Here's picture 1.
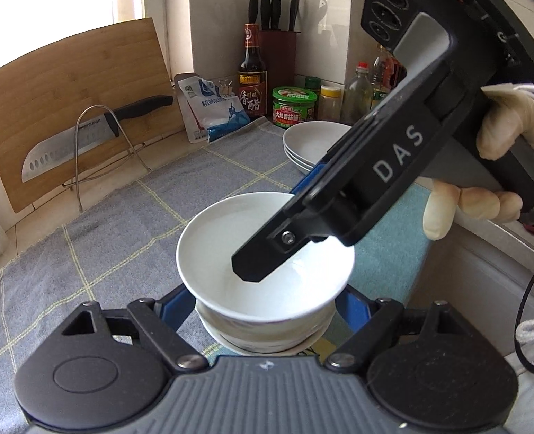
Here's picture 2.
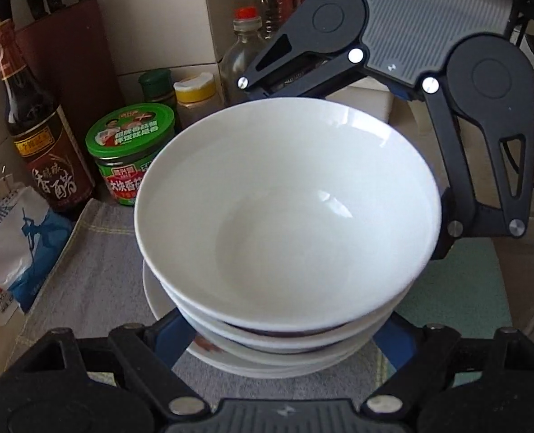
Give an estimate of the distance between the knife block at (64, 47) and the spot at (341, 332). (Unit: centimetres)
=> 40.4
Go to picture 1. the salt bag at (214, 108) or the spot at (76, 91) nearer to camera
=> spot at (76, 91)
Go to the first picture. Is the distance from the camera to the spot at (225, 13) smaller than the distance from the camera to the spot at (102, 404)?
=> No
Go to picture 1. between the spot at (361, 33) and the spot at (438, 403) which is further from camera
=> spot at (361, 33)
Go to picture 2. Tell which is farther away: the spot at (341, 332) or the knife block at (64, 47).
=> knife block at (64, 47)
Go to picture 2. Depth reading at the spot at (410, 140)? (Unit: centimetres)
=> 39.0
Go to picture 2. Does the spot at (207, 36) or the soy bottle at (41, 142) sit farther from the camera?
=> spot at (207, 36)
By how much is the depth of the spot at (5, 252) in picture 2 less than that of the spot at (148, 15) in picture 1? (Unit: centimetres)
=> 17.8
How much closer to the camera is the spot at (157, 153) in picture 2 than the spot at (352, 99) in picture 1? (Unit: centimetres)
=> 18.2
